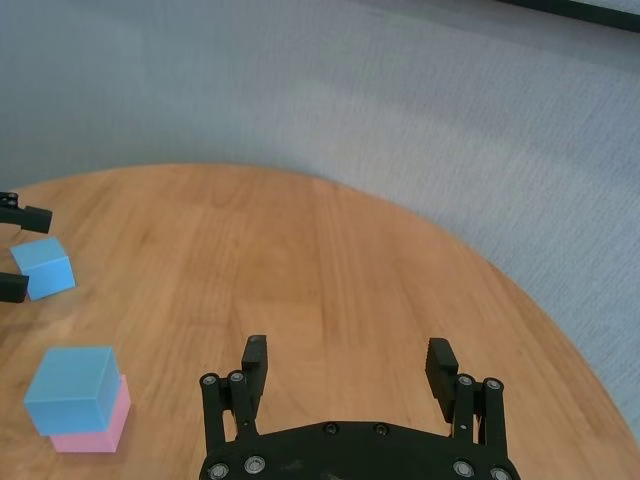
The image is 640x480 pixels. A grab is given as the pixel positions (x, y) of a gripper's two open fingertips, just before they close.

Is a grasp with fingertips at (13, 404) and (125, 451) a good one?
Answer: Yes

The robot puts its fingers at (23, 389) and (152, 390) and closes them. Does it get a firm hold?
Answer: Yes

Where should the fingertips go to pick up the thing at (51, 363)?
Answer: [[7, 415], [150, 403]]

